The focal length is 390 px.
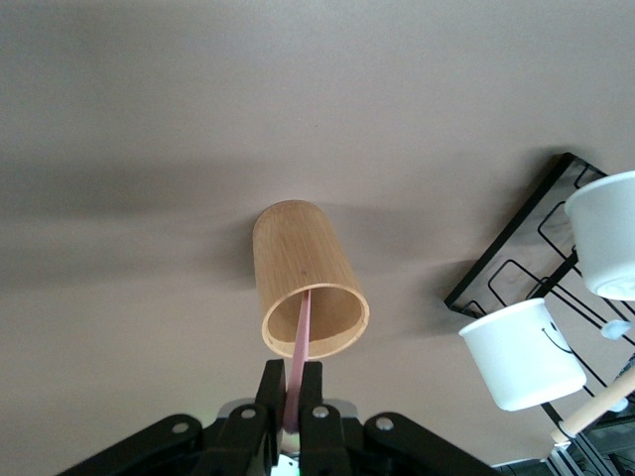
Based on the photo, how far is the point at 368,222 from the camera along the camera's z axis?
1.326 ft

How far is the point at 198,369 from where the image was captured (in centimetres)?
47.7

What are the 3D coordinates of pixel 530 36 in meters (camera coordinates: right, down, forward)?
(0.182, -0.176, 0.328)

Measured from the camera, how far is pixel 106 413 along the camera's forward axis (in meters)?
0.489

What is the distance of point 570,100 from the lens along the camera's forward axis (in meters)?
0.371

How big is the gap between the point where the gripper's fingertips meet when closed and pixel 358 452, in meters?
0.062

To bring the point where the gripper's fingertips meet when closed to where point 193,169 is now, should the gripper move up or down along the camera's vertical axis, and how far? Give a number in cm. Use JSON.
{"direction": "up", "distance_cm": 12.1}

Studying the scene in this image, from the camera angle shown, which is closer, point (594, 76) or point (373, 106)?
point (373, 106)

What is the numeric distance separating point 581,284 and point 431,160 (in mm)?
329

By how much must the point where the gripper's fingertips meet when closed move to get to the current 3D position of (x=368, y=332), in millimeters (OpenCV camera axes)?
(74, 62, 338)

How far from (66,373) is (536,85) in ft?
1.909

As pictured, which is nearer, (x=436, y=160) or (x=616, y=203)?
(x=616, y=203)

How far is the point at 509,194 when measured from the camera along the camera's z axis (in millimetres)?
421

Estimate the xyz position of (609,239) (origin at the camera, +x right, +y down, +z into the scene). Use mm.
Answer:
(238, 0, 312)

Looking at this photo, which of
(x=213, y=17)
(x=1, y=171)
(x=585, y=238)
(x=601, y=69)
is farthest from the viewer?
(x=601, y=69)

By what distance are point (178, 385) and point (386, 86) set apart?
0.426 metres

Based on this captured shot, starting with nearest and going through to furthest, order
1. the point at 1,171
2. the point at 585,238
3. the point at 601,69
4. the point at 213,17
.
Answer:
the point at 213,17 < the point at 1,171 < the point at 585,238 < the point at 601,69

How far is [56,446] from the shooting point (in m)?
0.505

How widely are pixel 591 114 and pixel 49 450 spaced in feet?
2.505

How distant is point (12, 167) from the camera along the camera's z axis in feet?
0.996

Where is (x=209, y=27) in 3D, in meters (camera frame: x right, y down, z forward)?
(-0.080, -0.155, 0.278)

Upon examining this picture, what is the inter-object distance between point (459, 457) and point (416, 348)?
0.469 metres

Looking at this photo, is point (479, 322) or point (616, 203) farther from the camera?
point (479, 322)

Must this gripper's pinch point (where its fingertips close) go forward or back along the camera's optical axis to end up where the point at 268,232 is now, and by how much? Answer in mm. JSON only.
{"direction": "forward", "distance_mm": 178}

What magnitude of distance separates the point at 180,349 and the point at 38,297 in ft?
0.508

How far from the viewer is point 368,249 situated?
1.391 ft

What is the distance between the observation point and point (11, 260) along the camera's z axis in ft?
1.139
